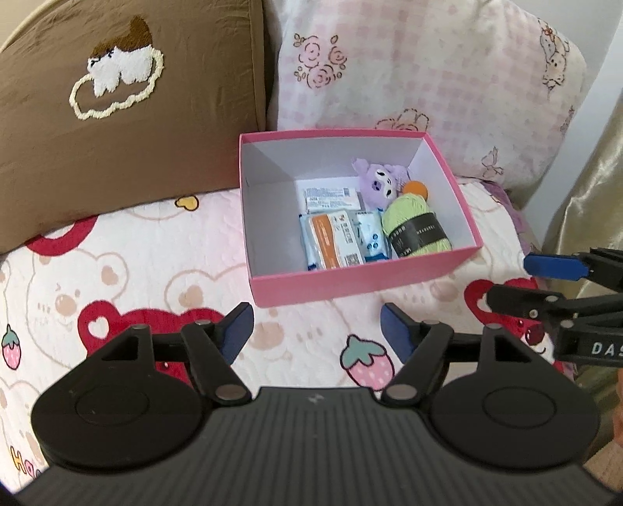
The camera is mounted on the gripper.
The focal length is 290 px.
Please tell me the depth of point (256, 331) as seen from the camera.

It's roughly 14.2 in from the lens.

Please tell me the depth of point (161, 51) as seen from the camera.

It's roughly 10.0 in from the lens.

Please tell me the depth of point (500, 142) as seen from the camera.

It's roughly 17.5 in from the lens.

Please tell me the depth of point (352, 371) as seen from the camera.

It's roughly 13.8 in from the lens.

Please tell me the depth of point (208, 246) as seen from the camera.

It's roughly 15.7 in from the lens.

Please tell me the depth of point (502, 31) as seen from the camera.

It's roughly 10.9 in from the lens.

